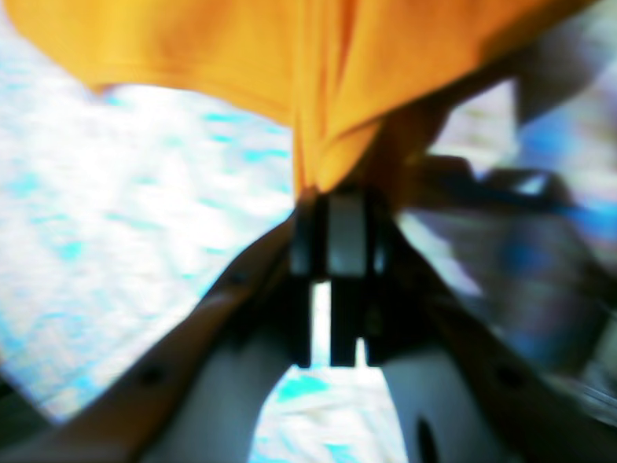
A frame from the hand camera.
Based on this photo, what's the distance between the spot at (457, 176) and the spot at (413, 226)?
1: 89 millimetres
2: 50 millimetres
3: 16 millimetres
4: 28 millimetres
4
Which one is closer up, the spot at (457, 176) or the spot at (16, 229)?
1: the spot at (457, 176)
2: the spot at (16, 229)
1
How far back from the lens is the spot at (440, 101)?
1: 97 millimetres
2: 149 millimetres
2
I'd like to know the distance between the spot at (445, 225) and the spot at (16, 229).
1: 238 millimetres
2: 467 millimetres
2
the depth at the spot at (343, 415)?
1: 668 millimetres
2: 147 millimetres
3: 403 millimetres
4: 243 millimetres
4
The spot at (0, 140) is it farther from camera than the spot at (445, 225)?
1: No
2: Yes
2
